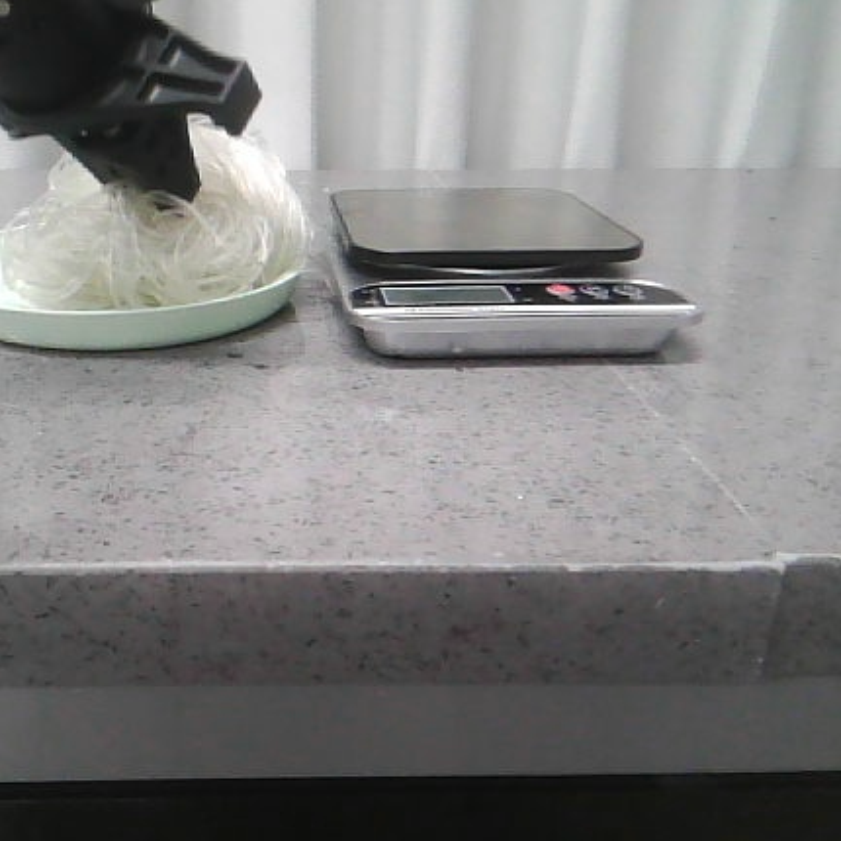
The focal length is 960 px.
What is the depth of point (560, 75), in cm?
86.9
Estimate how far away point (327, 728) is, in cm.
30.3
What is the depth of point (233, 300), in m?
0.416
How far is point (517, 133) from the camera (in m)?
0.903
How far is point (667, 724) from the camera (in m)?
0.304
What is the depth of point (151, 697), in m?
0.297
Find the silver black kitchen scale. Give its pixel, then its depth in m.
(491, 272), 0.433 m
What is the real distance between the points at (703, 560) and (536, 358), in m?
0.149
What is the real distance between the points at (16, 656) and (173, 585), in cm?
5.0
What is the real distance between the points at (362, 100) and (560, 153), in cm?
18.8
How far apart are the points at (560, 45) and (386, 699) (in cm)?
74.1
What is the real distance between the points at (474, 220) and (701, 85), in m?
0.234
